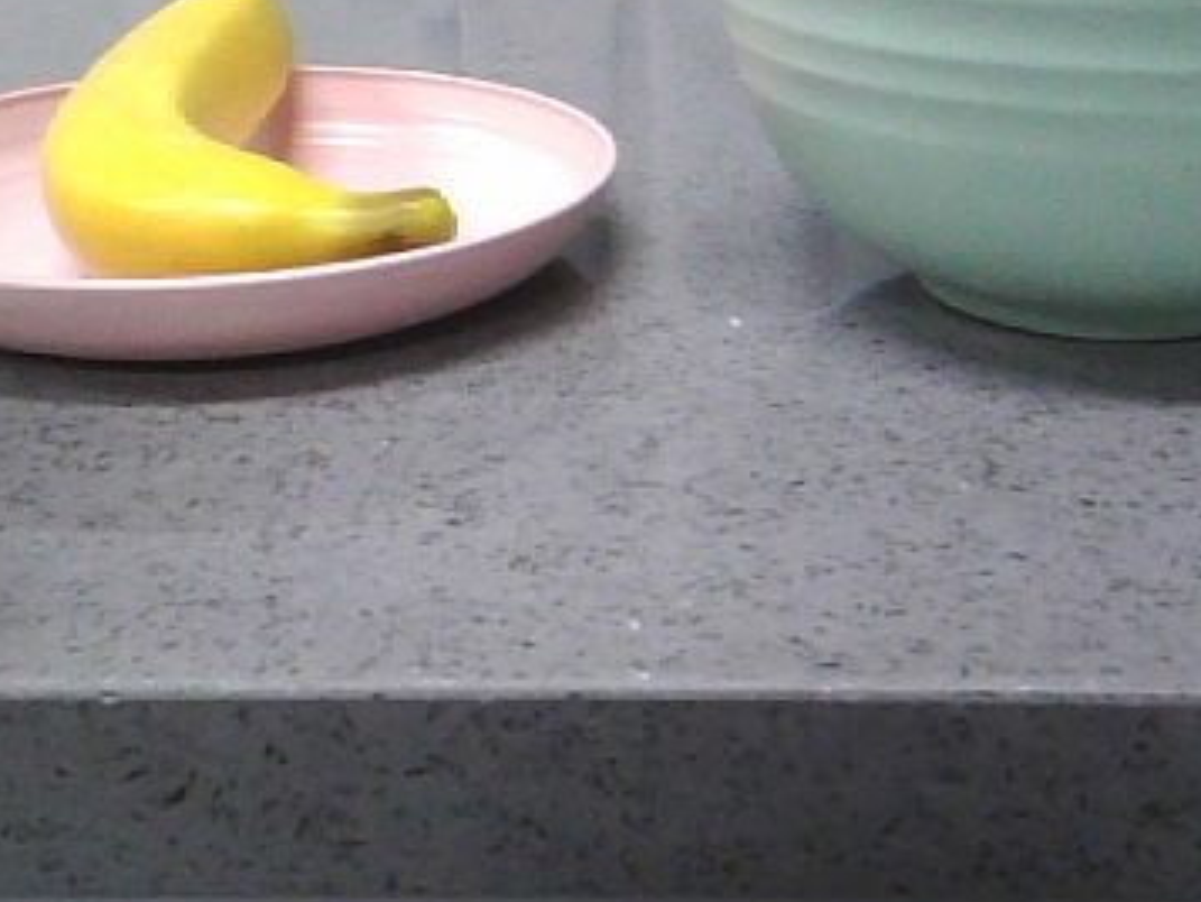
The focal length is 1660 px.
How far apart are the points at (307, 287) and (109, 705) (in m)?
0.112
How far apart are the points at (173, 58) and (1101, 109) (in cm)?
24.4
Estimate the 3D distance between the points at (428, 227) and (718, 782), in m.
0.147
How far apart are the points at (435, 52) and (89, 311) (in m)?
0.548
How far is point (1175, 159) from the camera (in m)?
0.312
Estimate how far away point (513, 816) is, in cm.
25.9
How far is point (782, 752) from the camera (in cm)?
25.4
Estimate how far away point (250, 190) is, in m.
0.350
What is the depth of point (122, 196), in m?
0.356
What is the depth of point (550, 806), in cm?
25.8
